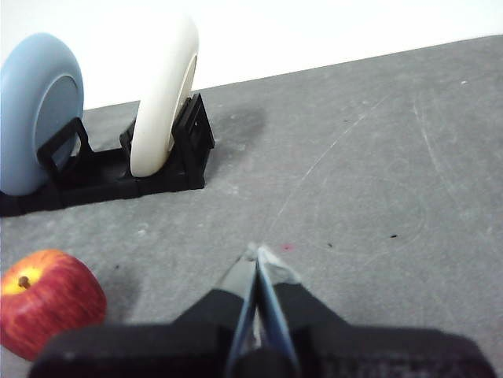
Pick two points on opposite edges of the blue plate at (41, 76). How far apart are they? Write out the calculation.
Real span ≈ 17.3 cm
Edge pixels: (41, 34), (41, 185)
Apparent span = 185 − 34 = 151 px
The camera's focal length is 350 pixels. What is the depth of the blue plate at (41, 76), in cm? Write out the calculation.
Depth = focal length × real span ÷ apparent span = 350 × 17.3 ÷ 151 = 40.1 cm
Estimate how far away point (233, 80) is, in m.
0.760
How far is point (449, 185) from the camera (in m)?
0.338
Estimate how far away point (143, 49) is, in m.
0.735
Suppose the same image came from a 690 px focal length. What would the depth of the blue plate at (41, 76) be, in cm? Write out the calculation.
Depth = focal length × real span ÷ apparent span = 690 × 17.3 ÷ 151 = 79.1 cm
